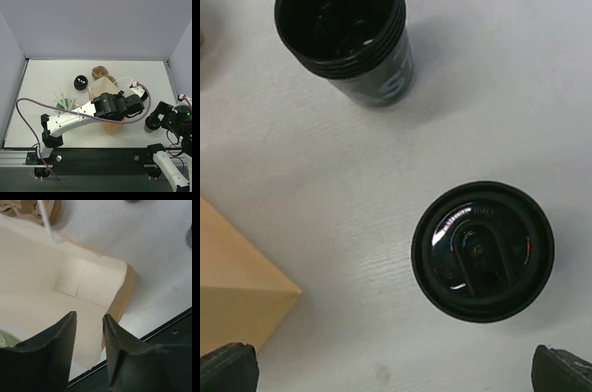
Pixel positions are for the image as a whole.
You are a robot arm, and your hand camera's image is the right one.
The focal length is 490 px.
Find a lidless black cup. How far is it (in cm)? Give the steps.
Location: (343, 15)
Edge pixels: (278, 33), (406, 33)
Size in the image = 406 − 278 = 128 px
True size ≈ 8.8 cm
Depth = focal length × true size ÷ size in the image = 490 × 8.8 ÷ 128 = 33.7 cm
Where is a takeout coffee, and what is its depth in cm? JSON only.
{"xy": [483, 251], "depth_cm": 30.0}
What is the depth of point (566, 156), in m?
0.396
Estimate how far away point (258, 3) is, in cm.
47.5
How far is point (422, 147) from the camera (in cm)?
42.5
